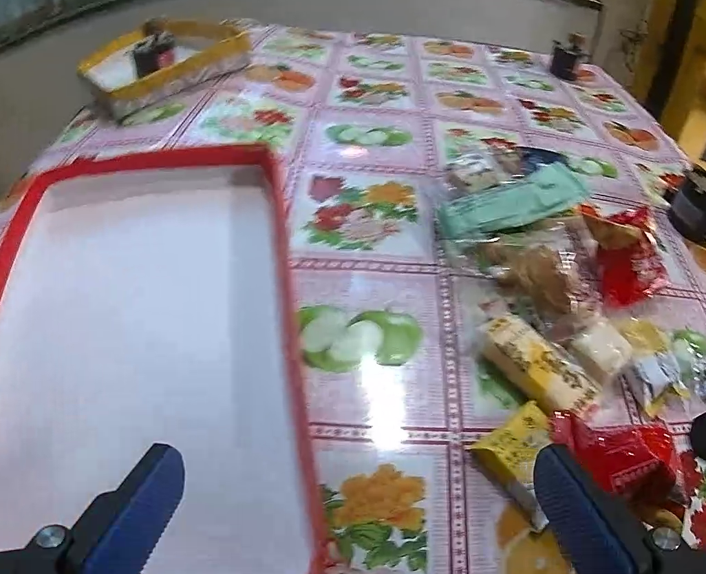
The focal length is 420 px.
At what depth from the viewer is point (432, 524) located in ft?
0.572

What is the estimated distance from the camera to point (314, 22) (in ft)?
3.955

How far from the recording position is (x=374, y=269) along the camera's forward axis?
291mm

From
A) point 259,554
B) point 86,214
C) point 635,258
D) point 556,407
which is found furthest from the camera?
point 86,214

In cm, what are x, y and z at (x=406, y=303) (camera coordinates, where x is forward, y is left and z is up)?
(26.9, -3.4, -1.1)

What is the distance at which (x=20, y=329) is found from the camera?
0.211 metres

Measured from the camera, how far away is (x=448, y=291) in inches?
10.94

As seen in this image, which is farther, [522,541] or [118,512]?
[522,541]

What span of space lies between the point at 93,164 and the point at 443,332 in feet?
0.966

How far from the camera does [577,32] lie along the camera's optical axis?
1.166 m

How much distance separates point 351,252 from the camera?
0.301m

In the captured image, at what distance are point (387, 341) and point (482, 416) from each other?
0.234 ft

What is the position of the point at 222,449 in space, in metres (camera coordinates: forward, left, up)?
(0.188, 0.064, -0.078)

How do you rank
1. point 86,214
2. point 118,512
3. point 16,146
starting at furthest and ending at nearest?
point 16,146, point 86,214, point 118,512

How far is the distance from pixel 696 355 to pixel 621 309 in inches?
2.97

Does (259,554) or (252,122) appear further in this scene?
(252,122)

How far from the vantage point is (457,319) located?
262mm

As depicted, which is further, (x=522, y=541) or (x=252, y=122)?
(x=252, y=122)

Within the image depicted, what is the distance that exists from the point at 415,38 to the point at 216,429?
2.538 feet

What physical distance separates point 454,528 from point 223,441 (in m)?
0.120

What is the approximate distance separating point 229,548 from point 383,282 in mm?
188

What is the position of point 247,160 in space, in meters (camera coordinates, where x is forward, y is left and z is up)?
(0.313, 0.082, 0.100)

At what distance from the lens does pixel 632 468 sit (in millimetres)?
152
